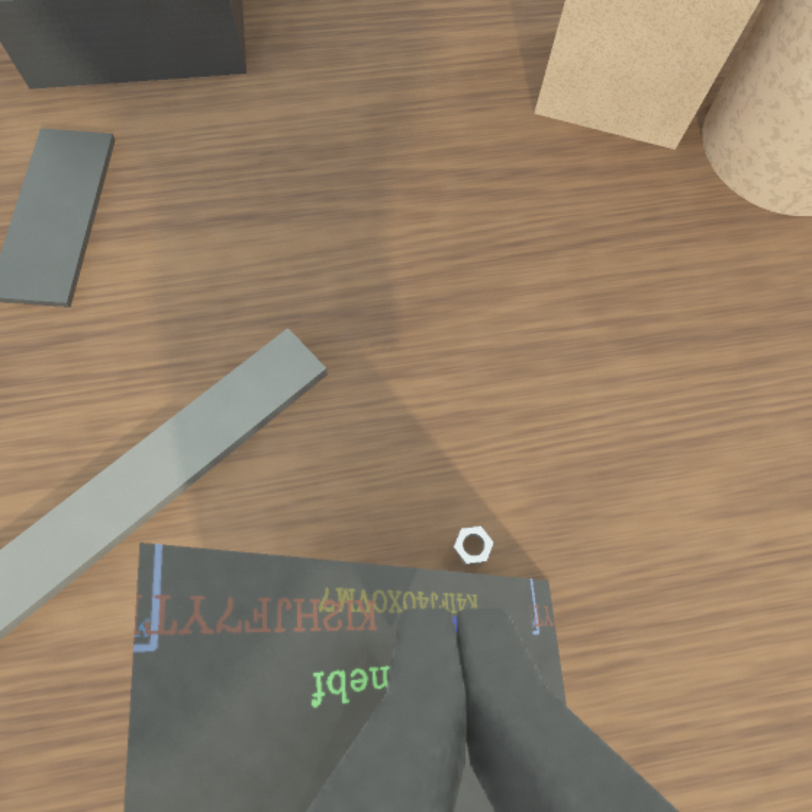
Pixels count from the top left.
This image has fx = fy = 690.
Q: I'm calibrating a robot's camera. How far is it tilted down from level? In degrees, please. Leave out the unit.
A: 70
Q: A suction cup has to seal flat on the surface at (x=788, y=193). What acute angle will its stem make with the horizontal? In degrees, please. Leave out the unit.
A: 3
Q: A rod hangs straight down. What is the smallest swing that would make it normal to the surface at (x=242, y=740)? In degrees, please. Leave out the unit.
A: 51
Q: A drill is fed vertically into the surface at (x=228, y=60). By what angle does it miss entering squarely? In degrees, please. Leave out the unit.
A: 90
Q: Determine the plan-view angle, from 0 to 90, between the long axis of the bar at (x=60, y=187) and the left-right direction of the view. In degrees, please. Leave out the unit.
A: 86
